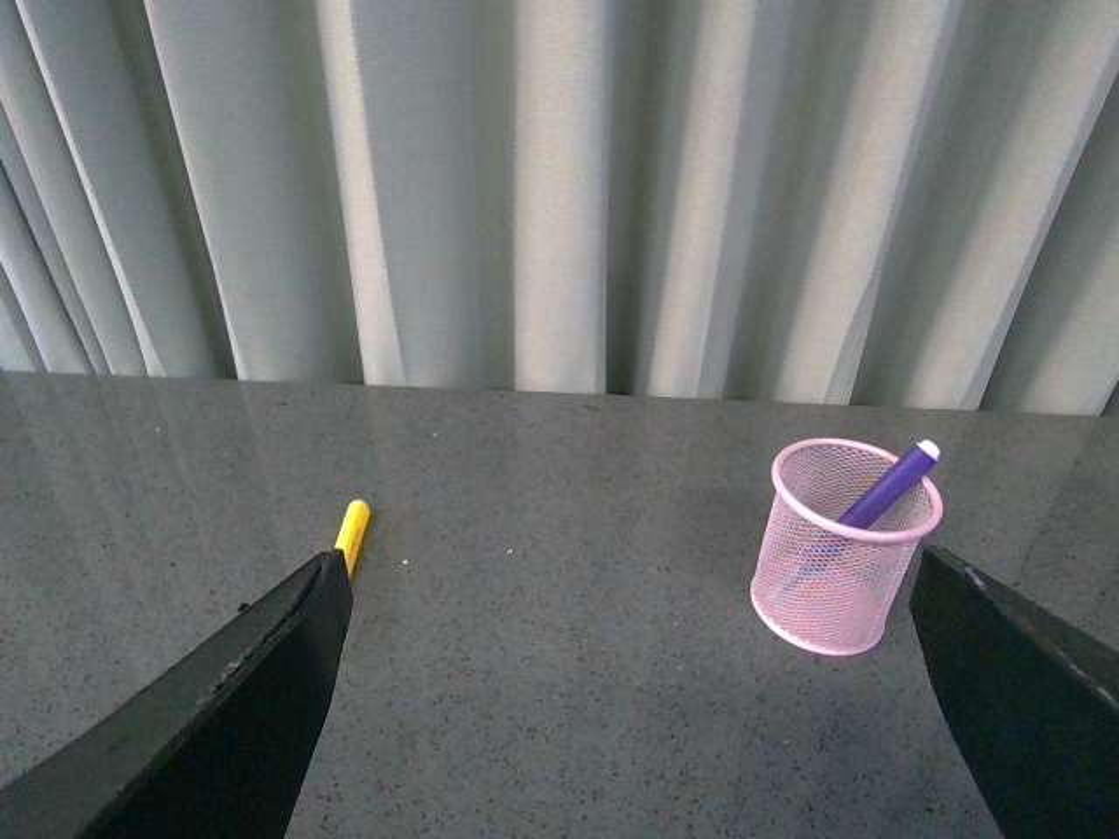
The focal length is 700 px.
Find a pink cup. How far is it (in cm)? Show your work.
Pixel: (826, 584)
Edge pixels: (783, 636), (876, 450)
Span in pixels = √((876 - 783)² + (636 - 450)²) = 208 px
Real span ≈ 12.4 cm
Depth = focal length × real span / span in pixels = 700 × 12.4 / 208 = 41.7 cm
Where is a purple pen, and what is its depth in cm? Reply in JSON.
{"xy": [922, 455], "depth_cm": 38.1}
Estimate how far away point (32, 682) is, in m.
0.376
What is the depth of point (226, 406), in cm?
64.0
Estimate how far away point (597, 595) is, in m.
0.443
